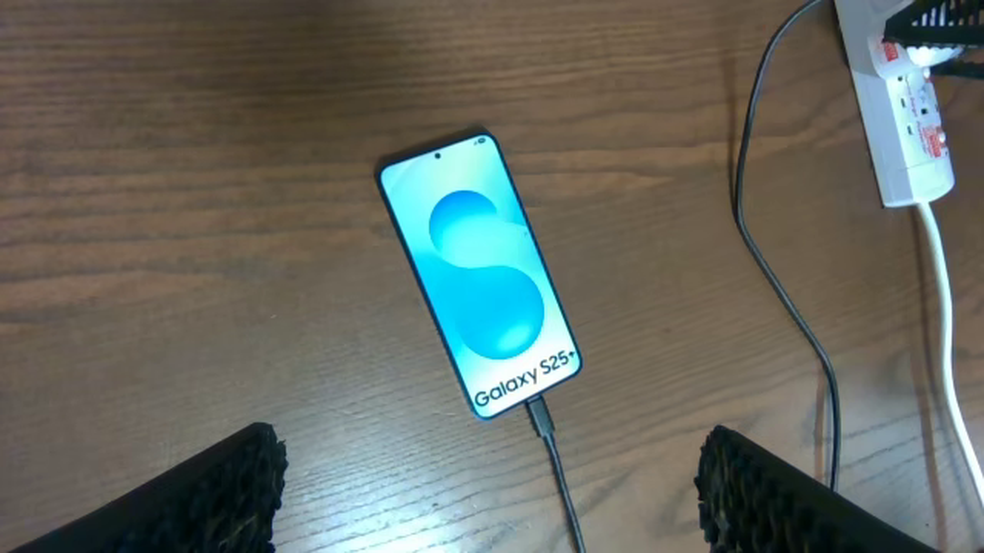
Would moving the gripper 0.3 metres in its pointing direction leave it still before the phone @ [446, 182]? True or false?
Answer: False.
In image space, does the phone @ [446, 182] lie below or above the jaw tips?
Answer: Above.
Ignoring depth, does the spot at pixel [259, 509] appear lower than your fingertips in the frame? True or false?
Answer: True.
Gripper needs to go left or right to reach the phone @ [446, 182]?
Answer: Left.
